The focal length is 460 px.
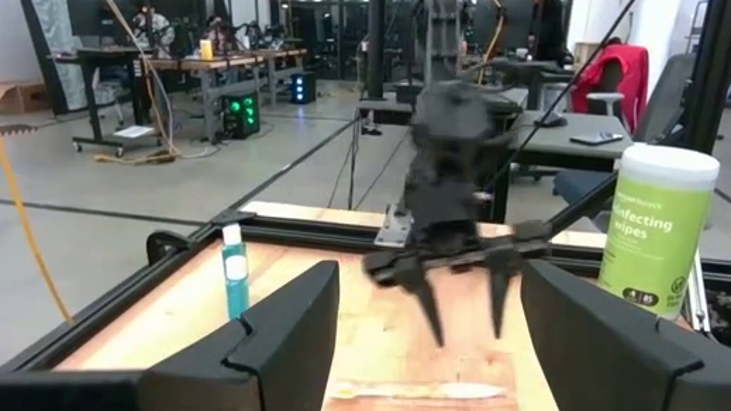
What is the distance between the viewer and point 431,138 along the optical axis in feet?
1.36

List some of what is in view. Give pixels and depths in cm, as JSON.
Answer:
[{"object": "large green-and-white container", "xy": [658, 225], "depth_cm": 54.0}]

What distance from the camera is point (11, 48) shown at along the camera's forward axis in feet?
18.05

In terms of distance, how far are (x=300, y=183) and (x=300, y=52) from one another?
3047 mm

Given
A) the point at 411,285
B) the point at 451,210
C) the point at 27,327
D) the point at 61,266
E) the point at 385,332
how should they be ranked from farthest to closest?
the point at 61,266 → the point at 27,327 → the point at 385,332 → the point at 411,285 → the point at 451,210

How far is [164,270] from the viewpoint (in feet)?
2.26

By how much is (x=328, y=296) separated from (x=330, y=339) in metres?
0.01

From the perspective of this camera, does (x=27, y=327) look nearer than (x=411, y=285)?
No

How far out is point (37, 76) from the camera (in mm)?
5838

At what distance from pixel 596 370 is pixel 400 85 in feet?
4.58

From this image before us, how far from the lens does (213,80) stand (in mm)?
5249

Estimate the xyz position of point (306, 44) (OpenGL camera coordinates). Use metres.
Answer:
(-0.821, 2.260, -6.377)

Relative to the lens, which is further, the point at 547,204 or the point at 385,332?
the point at 547,204

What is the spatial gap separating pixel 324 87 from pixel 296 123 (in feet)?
3.26

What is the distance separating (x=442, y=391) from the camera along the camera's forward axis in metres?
0.47

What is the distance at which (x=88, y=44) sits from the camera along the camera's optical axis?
4.38 metres

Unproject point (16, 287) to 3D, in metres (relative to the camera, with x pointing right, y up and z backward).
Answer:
(-1.728, -0.407, -2.333)

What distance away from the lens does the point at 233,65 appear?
5.15 m
